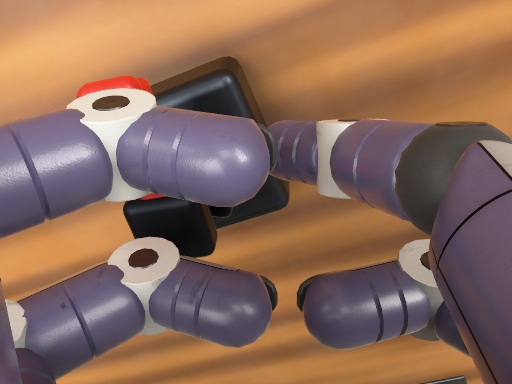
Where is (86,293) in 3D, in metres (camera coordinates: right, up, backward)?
(-0.055, -0.033, -0.153)

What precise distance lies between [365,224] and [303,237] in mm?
43

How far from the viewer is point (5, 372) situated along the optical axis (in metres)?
0.069

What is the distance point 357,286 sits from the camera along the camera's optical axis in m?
0.153

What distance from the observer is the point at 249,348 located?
0.388 meters

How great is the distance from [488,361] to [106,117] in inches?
4.13

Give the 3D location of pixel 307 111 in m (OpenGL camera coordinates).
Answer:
(0.030, 0.047, -0.271)

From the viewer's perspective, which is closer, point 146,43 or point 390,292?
point 390,292

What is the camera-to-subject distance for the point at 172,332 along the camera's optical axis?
0.382 metres

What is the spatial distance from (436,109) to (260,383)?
279 millimetres

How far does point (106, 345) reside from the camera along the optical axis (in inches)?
6.11

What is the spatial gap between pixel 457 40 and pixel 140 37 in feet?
0.552

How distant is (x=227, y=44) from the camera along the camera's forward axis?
0.253 m

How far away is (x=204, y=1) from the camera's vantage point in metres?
0.241

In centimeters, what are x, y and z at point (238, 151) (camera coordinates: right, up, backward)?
(-0.4, 1.0, -11.9)

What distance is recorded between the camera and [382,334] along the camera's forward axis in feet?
0.503

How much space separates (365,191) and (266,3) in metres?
0.144

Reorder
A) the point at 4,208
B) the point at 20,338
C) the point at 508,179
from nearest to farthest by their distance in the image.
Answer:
1. the point at 508,179
2. the point at 4,208
3. the point at 20,338

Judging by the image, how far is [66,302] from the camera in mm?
150

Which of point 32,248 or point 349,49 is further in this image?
point 32,248

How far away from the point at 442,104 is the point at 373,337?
0.534ft

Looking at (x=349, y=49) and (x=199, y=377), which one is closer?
(x=349, y=49)

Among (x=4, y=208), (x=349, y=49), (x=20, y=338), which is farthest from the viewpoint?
(x=349, y=49)
